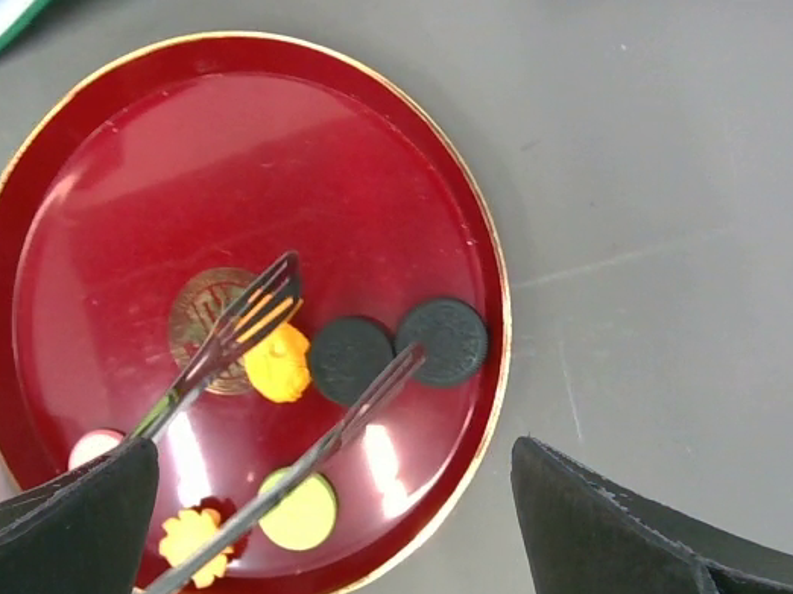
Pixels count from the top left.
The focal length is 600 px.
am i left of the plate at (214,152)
no
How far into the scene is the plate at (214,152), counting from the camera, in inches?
12.8 in
